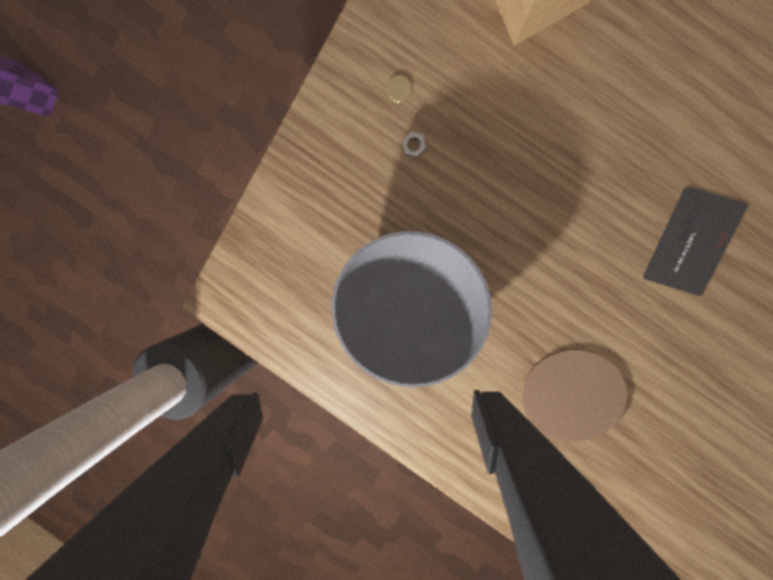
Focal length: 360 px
jaw tip to the bowl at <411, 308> distance ... 22.6 centimeters
lateral and vertical TCP move to the nut ... Right: 3.0 centimeters / up: 8.7 centimeters
forward distance from fingertips along the tool axis to pixel <314, 319> ... 22.6 centimeters
left/right shift for the coin at <399, 88> ... Right: 1.9 centimeters
end effector to the card axial ... 20.0 centimeters
